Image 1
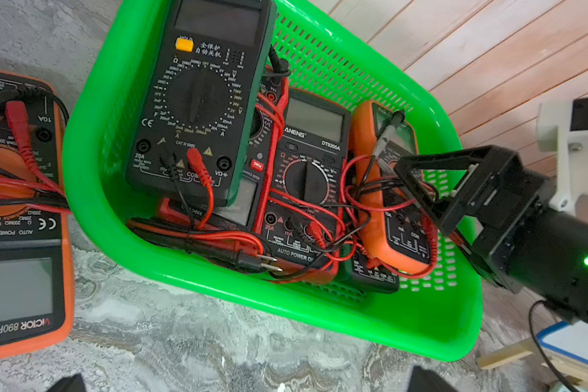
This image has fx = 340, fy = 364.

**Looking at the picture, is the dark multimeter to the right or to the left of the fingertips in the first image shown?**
left

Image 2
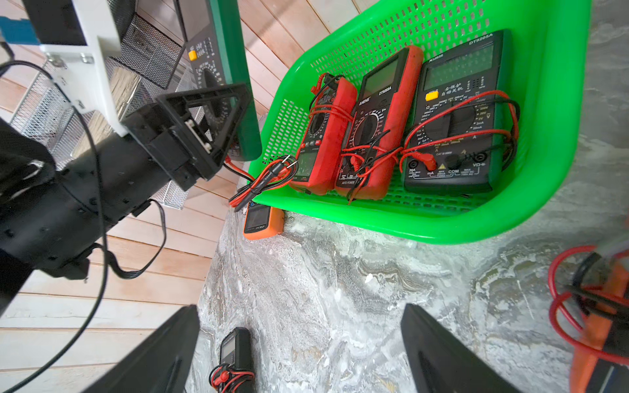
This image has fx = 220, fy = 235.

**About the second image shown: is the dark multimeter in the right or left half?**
right

